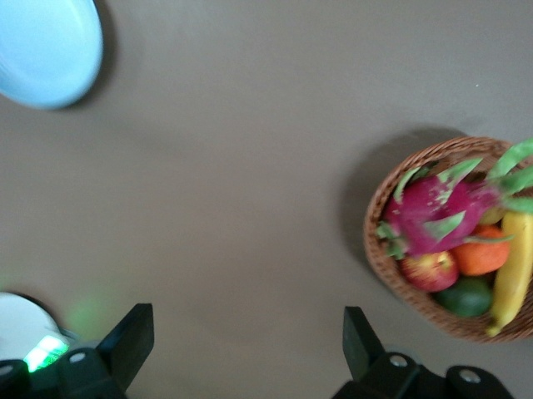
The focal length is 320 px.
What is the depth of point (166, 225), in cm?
52.6
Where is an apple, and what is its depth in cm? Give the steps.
Position in the image: (429, 271)
Opposite edges: (405, 276), (457, 269)
Apparent size = √((457 − 405)² + (276 − 269)²) = 52 px
Physical size ≈ 7.5 cm
Depth = focal length × physical size / apparent size = 320 × 7.5 / 52 = 46.2 cm
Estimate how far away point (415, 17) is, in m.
0.409
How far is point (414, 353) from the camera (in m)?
0.583
